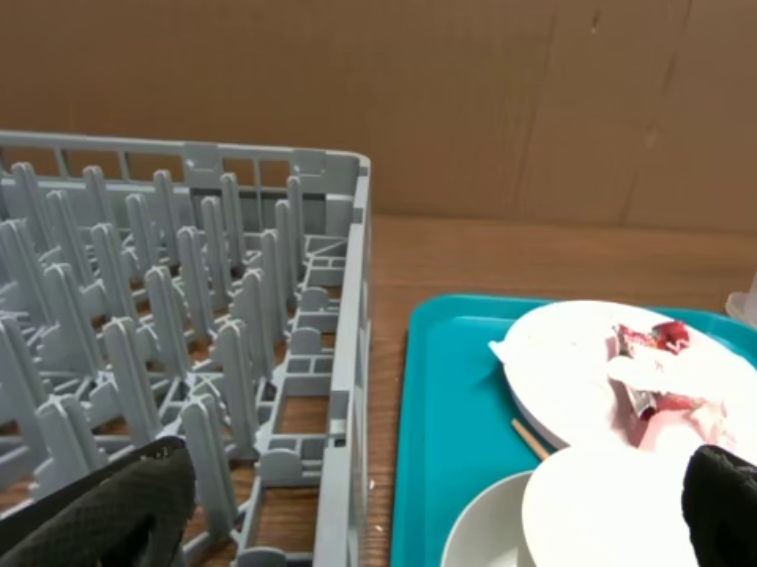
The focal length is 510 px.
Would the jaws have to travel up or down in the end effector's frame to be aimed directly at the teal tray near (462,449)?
The gripper should go down.

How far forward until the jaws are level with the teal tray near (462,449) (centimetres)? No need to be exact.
16 cm or so.

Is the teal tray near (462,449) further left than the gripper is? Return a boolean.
false

